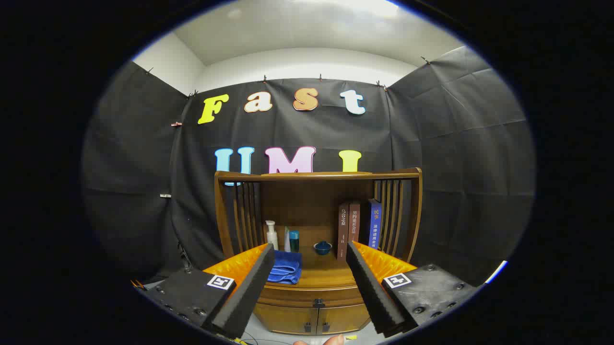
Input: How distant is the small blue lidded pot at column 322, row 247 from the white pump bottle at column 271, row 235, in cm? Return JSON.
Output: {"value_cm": 21.3}
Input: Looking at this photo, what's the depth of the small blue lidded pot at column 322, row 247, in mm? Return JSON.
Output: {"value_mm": 581}
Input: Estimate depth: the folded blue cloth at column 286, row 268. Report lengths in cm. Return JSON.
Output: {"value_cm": 40.6}
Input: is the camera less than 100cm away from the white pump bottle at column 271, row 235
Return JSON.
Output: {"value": true}
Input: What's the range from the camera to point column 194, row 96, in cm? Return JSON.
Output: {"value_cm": 103.1}
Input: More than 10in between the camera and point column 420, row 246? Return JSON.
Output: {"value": true}
